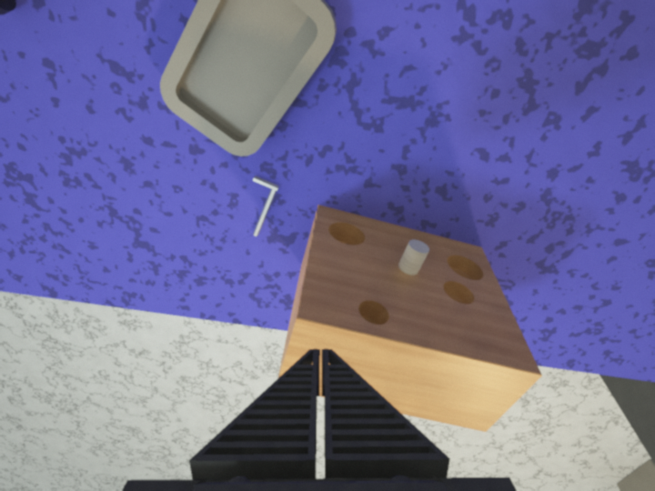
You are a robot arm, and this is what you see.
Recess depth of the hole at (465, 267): 1 cm
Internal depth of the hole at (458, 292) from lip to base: 1 cm
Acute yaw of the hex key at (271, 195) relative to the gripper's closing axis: 66 degrees
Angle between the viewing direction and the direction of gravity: 35 degrees
